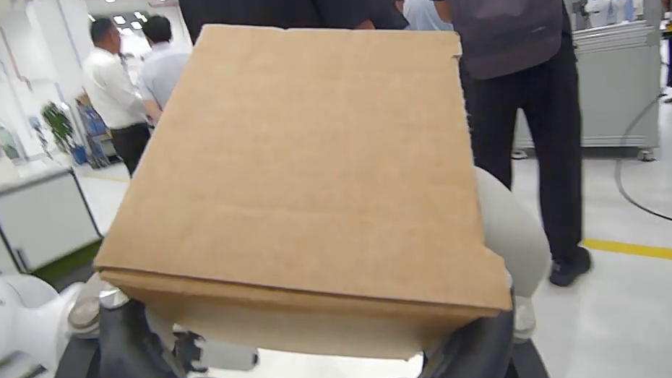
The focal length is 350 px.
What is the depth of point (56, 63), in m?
4.405
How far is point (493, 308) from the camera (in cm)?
6.5
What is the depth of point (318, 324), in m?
0.076
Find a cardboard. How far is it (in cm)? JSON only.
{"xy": [299, 206], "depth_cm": 7.8}
